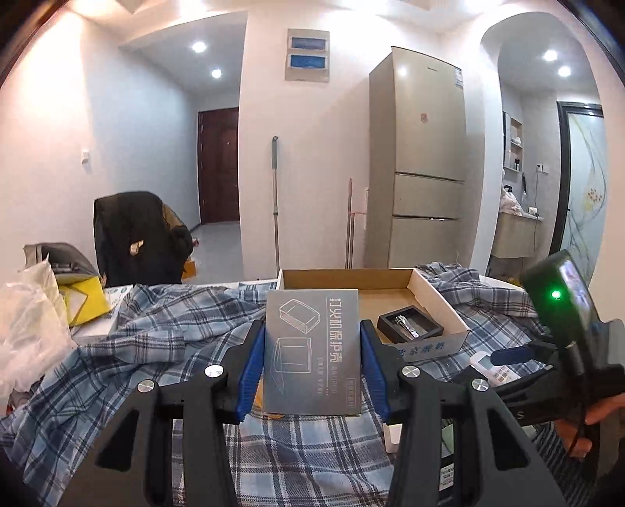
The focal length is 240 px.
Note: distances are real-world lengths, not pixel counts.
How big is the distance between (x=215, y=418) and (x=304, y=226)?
5.600 ft

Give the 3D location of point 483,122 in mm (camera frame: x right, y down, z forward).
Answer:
(1224, -1007, 1161)

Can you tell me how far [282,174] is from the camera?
1587mm

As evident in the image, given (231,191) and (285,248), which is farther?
(231,191)

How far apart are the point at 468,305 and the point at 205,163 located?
4.456 metres

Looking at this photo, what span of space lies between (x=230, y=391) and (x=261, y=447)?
0.454 ft

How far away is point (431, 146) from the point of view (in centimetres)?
114.1

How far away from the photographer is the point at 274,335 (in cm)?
10.8

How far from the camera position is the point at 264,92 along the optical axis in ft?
4.431

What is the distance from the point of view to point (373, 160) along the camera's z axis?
151.9 centimetres

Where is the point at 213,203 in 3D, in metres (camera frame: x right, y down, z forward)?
(-1.795, -1.088, 4.028)

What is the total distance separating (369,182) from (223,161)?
315.7 centimetres

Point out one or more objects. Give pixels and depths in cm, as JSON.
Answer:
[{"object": "flat grey box", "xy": [311, 351], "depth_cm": 10.4}, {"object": "plaid cloth", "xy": [156, 332], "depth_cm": 23.6}, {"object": "chair", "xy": [137, 234], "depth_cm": 110.6}]

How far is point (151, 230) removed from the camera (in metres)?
1.141

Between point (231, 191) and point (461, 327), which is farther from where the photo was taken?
point (231, 191)

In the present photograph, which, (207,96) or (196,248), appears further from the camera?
(207,96)

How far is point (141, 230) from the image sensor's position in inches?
43.83

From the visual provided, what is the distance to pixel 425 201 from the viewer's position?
126.8cm
